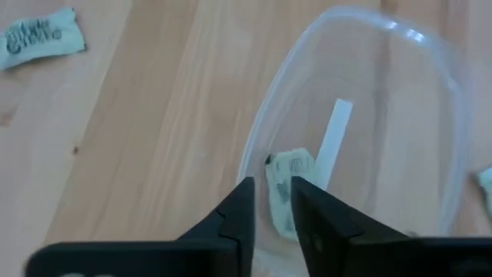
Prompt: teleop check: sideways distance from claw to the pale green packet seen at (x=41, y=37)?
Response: 15.4 cm to the left.

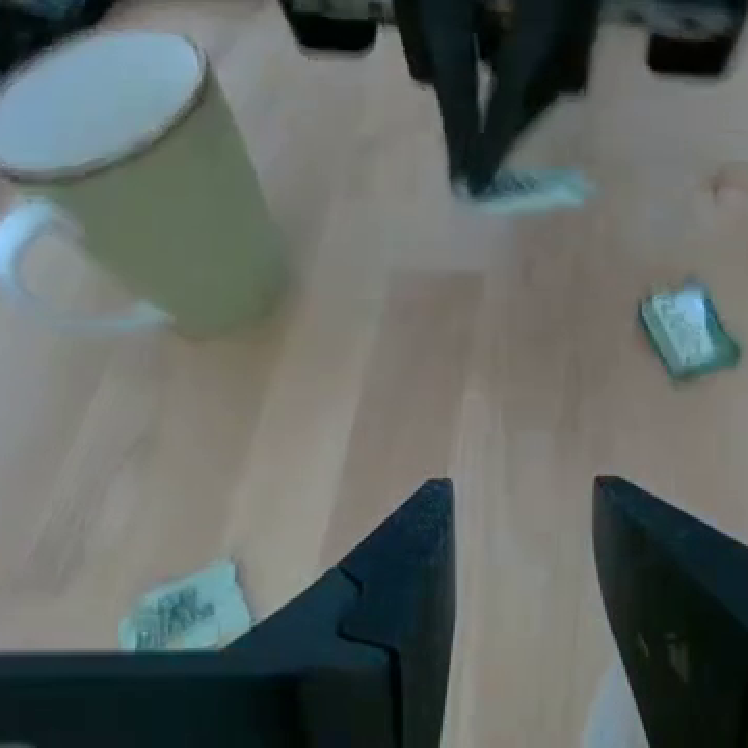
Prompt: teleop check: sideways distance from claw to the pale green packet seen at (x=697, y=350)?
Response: 9.4 cm to the right.

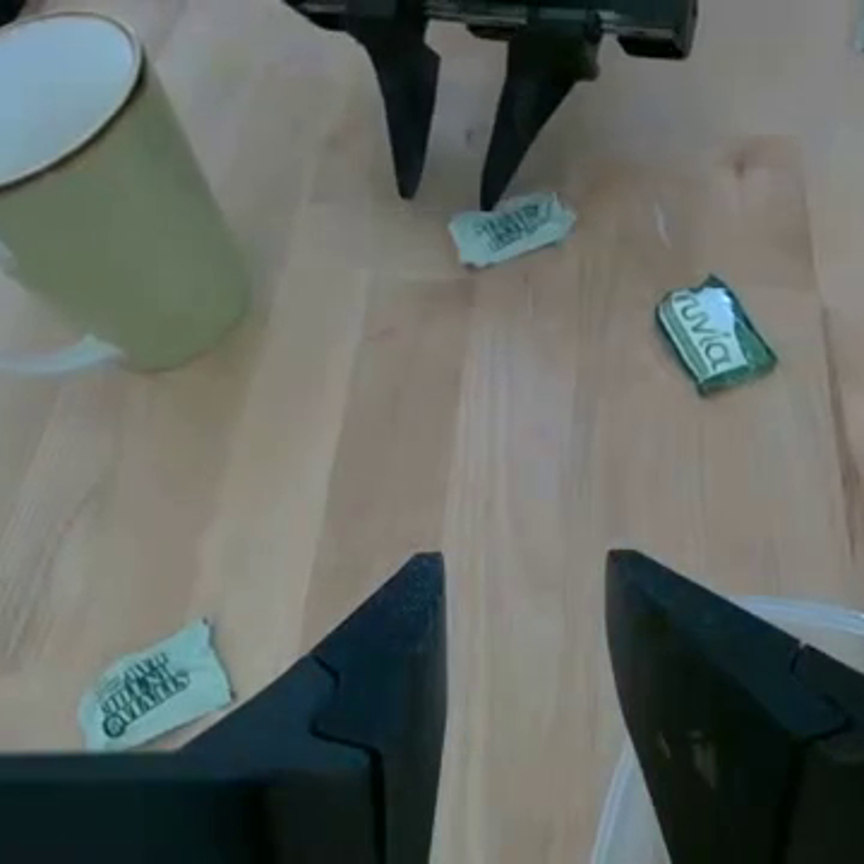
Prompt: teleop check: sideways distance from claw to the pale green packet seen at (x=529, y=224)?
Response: 2.6 cm to the right.

